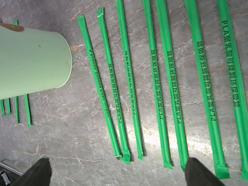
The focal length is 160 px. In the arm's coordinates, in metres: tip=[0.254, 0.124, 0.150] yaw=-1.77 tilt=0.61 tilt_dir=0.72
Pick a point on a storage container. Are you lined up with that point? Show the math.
Storage container: at (11, 58)
Going straight down, the gripper lands at: (166, 107)
Error right in the picture ≈ -0.177 m
Error up in the picture ≈ 0.062 m
Picture right, in the arm's axes = (cos(yaw), sin(yaw)) = (cos(-1.77), sin(-1.77)) = (-0.198, -0.980)
Picture up, in the arm's axes = (-sin(yaw), cos(yaw)) = (0.980, -0.198)
Move = error right × picture right + error up × picture up = -0.177 × (-0.198, -0.980) + 0.062 × (0.980, -0.198) = (0.096, 0.161) m
Goal = tip + move = (0.254, 0.124) + (0.096, 0.161) = (0.350, 0.285) m
Distance to move = √(0.096² + 0.161²) = 0.187 m
Lined up (within 0.02 m)? 0.187 ≥ 0.02, so no
